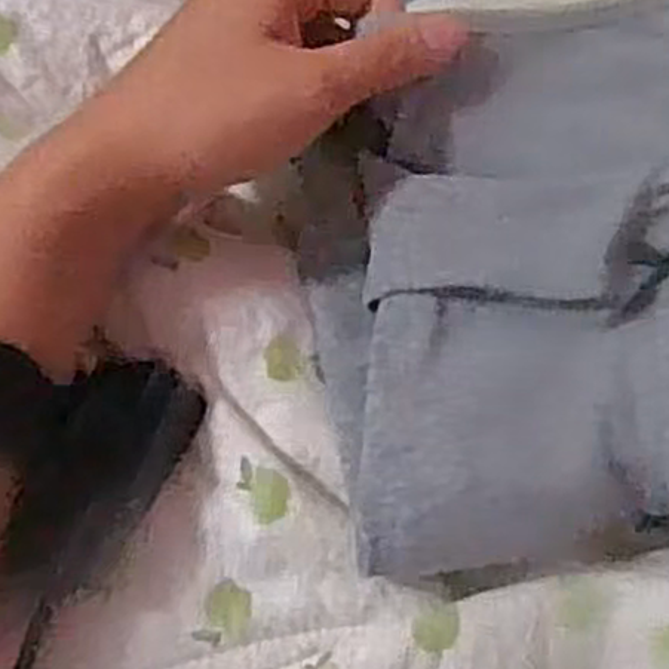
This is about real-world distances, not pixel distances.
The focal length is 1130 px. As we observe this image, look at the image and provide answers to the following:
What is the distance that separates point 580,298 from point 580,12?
10.2 cm

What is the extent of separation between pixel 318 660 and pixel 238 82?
17.7 cm

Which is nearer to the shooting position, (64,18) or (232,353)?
(232,353)

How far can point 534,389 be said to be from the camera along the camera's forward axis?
1.171 feet

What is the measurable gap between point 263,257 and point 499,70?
0.345 feet

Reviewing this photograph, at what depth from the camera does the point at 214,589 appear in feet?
1.189

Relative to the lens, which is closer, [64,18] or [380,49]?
[380,49]

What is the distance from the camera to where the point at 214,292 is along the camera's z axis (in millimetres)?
375

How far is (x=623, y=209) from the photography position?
374 millimetres

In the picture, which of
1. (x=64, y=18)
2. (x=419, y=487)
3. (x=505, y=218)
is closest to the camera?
(x=419, y=487)

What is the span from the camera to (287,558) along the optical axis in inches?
14.19

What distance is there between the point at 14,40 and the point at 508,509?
0.243 meters

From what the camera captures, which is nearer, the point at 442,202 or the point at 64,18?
the point at 442,202

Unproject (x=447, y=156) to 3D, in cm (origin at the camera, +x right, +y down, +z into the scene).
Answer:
(3.9, -6.2, 38.8)

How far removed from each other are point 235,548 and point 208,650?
0.031 m

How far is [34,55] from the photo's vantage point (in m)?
0.423

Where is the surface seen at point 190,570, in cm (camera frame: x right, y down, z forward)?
(-4.3, 7.2, 36.2)

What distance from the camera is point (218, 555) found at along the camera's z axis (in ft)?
1.191

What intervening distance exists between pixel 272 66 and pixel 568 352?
0.130 metres

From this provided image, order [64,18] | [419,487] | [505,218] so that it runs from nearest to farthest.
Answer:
[419,487] → [505,218] → [64,18]

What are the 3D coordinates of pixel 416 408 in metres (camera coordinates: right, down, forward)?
(0.026, 0.023, 0.356)

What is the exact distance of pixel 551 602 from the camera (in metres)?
0.367

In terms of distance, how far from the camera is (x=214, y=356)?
36.7 centimetres
